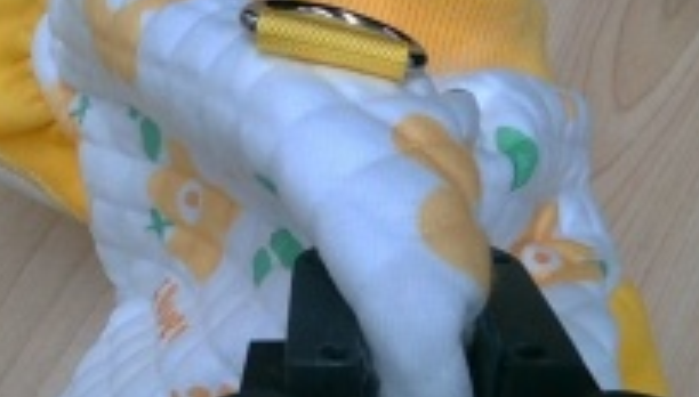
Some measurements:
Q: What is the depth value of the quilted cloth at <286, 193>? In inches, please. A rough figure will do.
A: 4 in
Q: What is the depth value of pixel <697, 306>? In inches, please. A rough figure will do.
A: 8 in
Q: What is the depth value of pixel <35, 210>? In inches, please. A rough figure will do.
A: 8 in
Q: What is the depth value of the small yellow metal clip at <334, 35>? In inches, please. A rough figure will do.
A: 4 in
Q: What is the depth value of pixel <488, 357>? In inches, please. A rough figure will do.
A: 3 in
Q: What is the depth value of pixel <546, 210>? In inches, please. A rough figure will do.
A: 6 in
